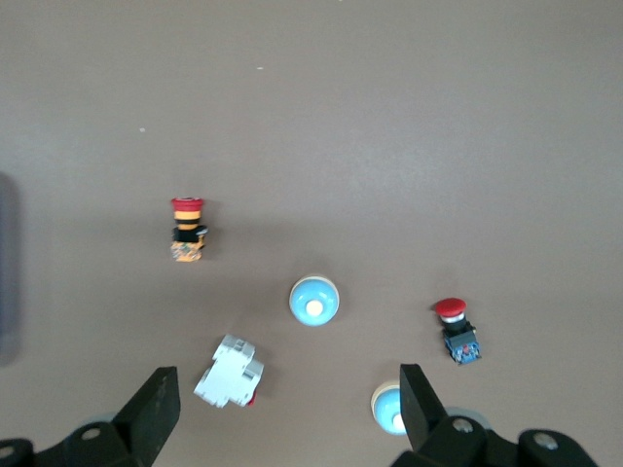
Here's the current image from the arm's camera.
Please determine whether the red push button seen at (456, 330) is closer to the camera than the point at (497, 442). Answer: no
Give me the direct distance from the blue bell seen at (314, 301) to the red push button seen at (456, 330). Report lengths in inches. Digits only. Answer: 7.2
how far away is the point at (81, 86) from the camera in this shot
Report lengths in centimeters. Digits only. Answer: 46.4
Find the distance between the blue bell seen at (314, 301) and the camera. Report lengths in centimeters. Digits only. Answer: 45.9
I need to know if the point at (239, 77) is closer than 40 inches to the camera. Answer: yes
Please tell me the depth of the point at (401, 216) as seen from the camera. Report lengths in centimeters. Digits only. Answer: 48.1
